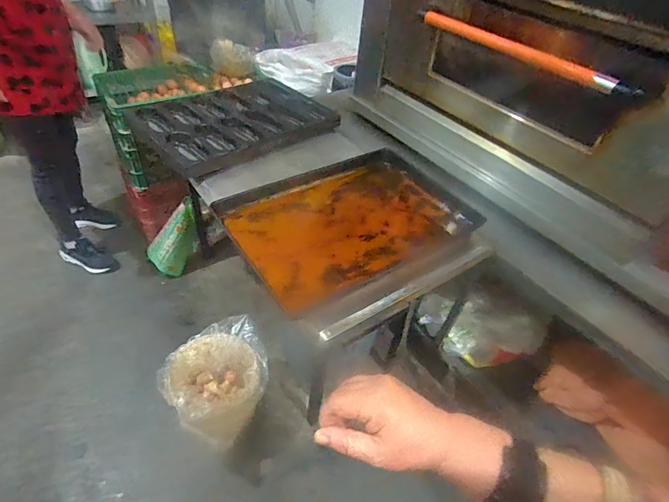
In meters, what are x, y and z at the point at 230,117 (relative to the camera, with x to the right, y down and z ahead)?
(-0.352, -0.452, 1.316)

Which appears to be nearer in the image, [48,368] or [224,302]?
[48,368]

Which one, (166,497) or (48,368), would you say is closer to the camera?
(166,497)

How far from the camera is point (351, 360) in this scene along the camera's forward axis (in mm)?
1346

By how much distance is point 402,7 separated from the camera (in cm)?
122.4

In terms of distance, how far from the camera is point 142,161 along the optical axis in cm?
160.3

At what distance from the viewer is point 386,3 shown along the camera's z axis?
1245mm

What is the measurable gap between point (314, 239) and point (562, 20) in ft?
2.443

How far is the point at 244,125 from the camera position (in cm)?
129.4

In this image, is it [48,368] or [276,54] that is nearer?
[48,368]

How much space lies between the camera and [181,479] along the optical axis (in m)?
1.228

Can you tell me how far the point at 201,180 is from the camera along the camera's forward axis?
3.613ft

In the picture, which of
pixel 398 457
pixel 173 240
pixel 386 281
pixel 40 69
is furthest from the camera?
pixel 173 240

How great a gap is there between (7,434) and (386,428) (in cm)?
147.9

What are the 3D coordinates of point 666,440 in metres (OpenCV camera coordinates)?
(0.899, 0.512, 1.067)

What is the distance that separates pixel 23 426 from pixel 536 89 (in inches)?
73.75

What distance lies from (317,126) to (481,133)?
0.569 m

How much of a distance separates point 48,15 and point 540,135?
159.3 centimetres

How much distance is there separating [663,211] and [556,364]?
1.898 ft

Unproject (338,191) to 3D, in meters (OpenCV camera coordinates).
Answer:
(0.012, -0.159, 1.043)

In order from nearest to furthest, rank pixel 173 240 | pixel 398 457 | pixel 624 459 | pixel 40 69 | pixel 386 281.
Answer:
pixel 398 457 < pixel 386 281 < pixel 624 459 < pixel 40 69 < pixel 173 240

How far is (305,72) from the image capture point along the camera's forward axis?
1682mm

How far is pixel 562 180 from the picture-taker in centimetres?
106.8
